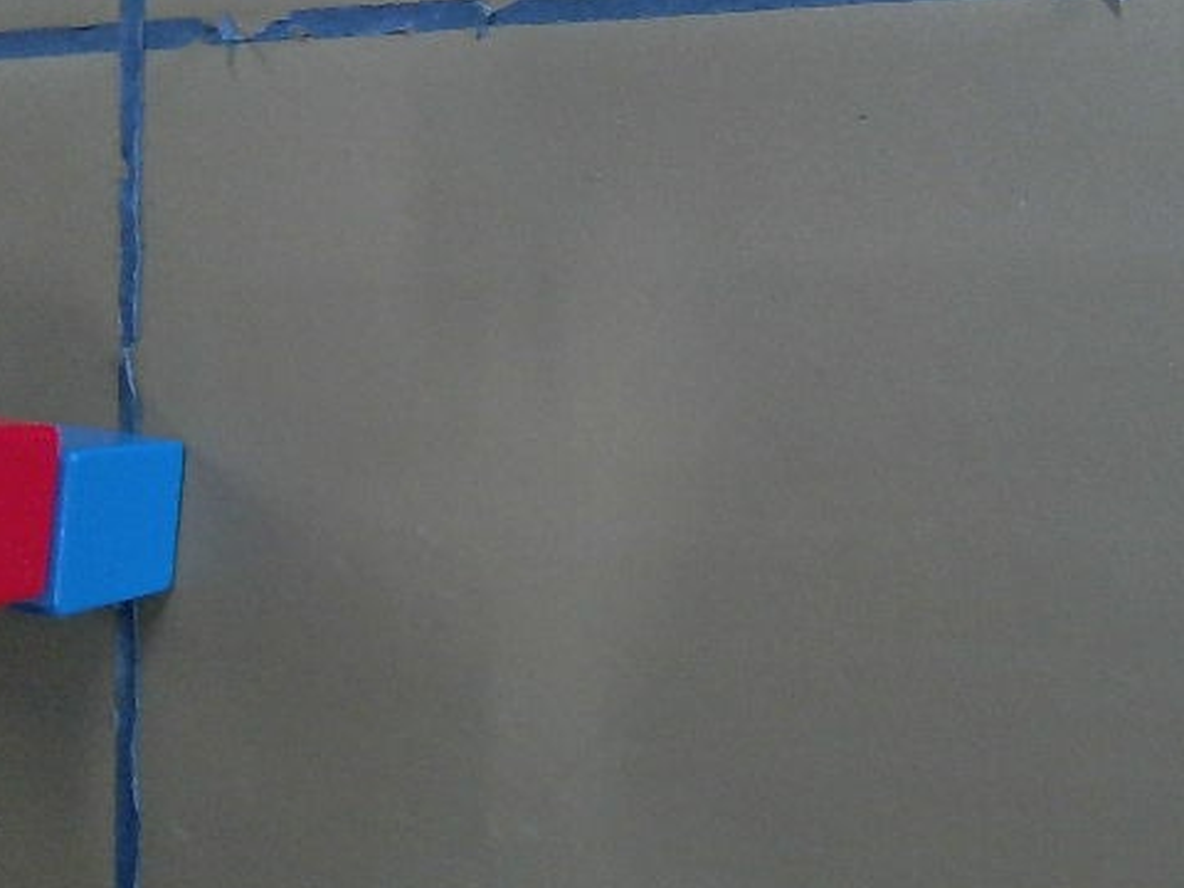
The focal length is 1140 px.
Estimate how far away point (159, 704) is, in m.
0.380
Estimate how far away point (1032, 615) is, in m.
0.323
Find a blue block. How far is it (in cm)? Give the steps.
Pixel: (119, 492)
Edges: (97, 604), (125, 434)
Apparent size = √((125 - 97)² + (604 - 434)²) = 172 px
Physical size ≈ 5.2 cm
Distance from the camera = focal length × physical size / apparent size = 1140 × 5.2 / 172 = 34.5 cm
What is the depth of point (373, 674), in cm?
36.4
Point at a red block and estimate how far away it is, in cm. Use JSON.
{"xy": [3, 462], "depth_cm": 30.9}
